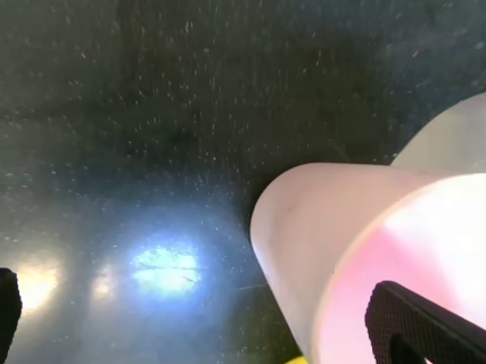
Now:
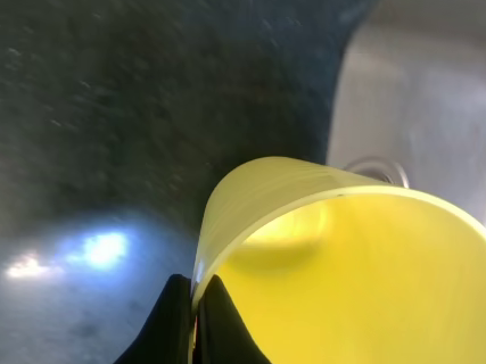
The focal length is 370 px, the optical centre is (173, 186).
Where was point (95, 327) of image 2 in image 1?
out of view
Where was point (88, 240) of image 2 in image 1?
out of view
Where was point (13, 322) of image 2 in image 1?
out of view
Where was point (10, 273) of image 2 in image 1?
out of view
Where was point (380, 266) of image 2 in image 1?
out of view
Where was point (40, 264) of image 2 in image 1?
out of view
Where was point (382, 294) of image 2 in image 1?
out of view
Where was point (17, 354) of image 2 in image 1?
out of view
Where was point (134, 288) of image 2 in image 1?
out of view
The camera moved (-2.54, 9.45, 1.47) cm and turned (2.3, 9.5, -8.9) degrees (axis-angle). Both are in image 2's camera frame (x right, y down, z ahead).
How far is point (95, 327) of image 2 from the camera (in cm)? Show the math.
Same point in image 1: out of view, so can't triangulate
Depth: about 16.2 cm
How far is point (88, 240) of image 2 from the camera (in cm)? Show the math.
Same point in image 1: out of view, so can't triangulate
Depth: about 15.4 cm
